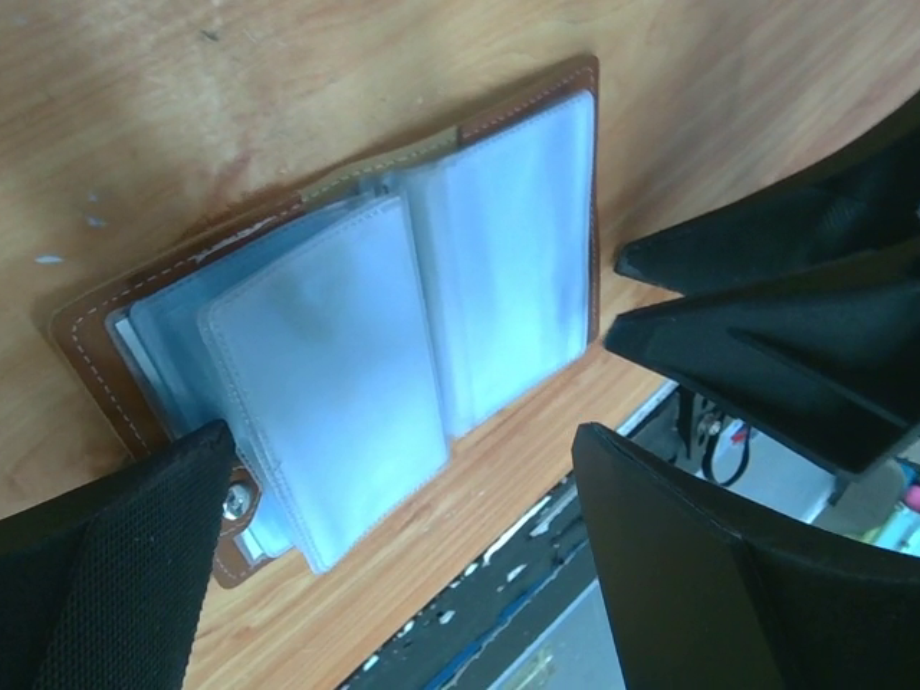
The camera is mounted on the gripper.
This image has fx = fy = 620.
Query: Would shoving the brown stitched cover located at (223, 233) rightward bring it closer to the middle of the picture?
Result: yes
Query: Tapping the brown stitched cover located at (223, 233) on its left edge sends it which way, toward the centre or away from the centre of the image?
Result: toward the centre
